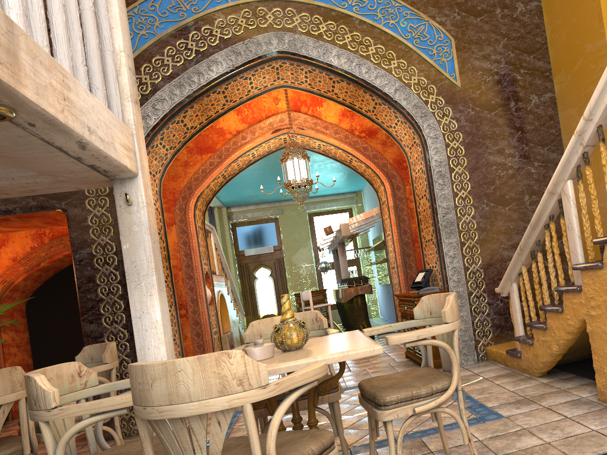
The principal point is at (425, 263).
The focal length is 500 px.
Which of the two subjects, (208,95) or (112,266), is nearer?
(112,266)

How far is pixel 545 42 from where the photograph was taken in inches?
289

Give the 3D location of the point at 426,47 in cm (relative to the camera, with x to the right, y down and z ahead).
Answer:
(-3, -295, 689)

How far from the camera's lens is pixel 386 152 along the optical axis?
998 centimetres

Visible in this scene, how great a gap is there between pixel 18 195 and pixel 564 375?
206 inches

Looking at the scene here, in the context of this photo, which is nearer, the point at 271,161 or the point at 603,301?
the point at 603,301

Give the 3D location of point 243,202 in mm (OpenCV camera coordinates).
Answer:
(-5839, -1959, 16113)

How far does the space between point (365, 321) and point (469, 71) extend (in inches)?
241

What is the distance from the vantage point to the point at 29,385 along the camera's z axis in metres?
2.29

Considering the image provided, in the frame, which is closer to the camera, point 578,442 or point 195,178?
point 578,442

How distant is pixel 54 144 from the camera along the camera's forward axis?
3.05 m

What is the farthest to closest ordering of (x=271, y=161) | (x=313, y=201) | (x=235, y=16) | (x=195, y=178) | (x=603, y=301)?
(x=313, y=201) > (x=271, y=161) > (x=195, y=178) > (x=235, y=16) > (x=603, y=301)

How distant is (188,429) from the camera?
2.87 m

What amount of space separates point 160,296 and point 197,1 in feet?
13.6

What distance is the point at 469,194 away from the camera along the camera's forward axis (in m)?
6.96

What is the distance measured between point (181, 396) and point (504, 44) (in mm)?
6740

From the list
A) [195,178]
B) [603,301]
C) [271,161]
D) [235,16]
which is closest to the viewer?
[603,301]

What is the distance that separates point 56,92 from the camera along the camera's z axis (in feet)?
9.01

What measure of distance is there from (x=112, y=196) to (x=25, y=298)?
191 inches

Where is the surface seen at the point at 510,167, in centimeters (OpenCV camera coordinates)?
(118, -136, 712)

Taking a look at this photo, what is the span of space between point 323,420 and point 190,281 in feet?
17.0

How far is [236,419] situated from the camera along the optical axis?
583cm

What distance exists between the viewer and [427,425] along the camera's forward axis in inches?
174
